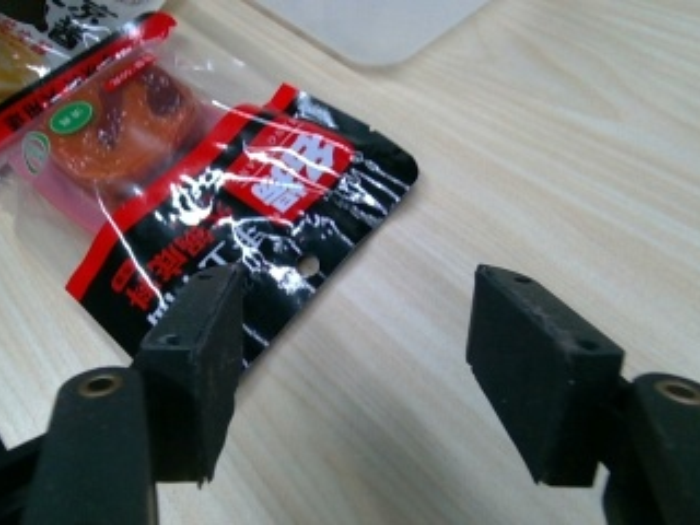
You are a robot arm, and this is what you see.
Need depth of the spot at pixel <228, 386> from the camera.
About 86 millimetres from the camera.
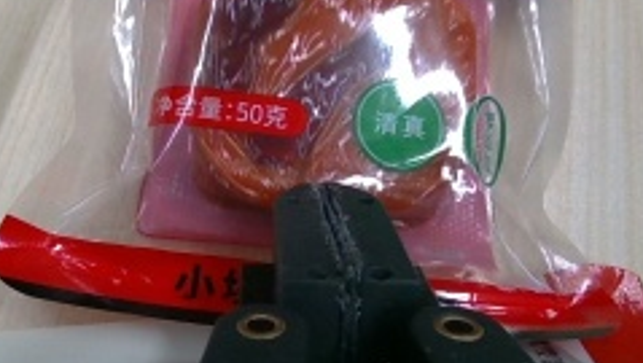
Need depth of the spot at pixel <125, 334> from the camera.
About 105 millimetres from the camera.
